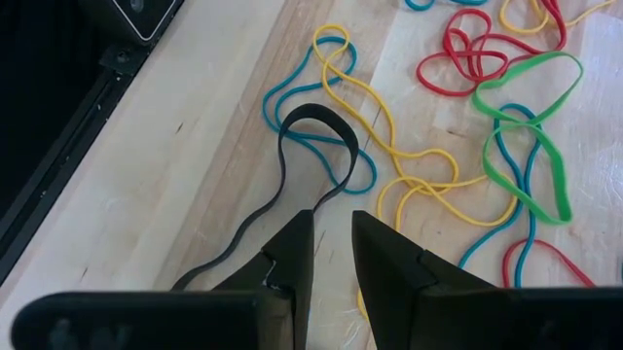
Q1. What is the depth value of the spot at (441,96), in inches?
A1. 8.1

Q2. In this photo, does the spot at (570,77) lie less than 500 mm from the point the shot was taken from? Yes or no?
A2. Yes.

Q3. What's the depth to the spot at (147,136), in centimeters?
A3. 18.9

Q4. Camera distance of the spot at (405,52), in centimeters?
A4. 21.5

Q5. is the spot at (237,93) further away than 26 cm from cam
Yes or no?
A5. No.

